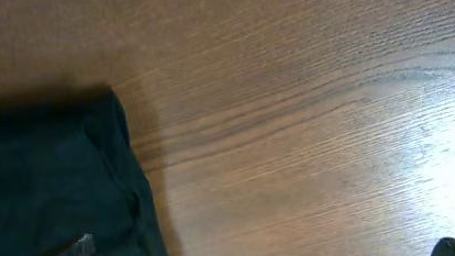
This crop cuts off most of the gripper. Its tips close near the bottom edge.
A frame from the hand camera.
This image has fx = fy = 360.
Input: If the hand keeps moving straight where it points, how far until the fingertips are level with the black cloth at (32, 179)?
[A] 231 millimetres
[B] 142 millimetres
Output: B
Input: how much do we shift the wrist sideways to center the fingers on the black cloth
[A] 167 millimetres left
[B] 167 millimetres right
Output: A
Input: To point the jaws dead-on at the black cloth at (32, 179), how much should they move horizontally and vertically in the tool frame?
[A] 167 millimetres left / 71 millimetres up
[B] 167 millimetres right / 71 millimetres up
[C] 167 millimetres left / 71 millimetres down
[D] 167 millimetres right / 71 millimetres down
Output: C
